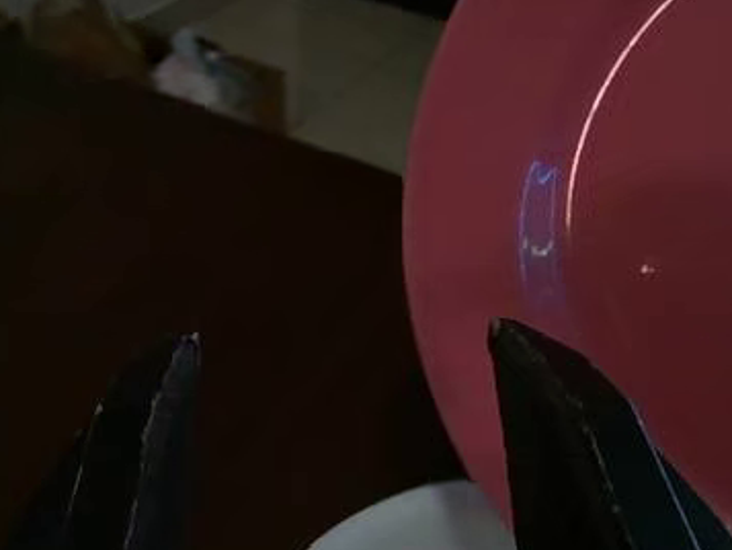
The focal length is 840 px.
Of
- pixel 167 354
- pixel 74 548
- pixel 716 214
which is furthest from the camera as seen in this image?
pixel 716 214

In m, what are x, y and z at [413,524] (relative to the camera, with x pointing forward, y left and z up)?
(0.198, -0.011, -0.058)

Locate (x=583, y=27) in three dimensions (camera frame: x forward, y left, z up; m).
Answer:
(0.187, -0.047, 0.054)

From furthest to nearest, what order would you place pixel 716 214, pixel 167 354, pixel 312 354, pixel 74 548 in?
pixel 312 354 > pixel 716 214 > pixel 167 354 > pixel 74 548

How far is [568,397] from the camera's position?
0.09 meters

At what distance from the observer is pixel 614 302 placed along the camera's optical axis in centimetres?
18.7

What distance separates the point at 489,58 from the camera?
0.613ft

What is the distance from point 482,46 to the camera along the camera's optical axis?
0.18 meters

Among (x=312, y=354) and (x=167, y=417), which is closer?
(x=167, y=417)

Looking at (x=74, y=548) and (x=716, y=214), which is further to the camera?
(x=716, y=214)

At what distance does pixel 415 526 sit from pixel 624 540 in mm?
129

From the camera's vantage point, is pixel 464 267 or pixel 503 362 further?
pixel 464 267

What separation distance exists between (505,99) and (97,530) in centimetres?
14.4

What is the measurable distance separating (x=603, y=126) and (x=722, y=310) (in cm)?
4.7

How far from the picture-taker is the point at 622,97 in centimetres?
18.9

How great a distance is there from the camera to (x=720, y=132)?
178mm

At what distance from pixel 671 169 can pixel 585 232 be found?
2.2cm

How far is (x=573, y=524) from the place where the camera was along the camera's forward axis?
8.3cm

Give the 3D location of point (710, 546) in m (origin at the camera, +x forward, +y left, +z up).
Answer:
(0.075, -0.029, -0.023)

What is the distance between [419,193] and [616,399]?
10.4 cm

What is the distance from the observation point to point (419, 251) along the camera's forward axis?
190mm

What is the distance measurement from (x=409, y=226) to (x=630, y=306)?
50mm

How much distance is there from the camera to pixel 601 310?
18.8 centimetres
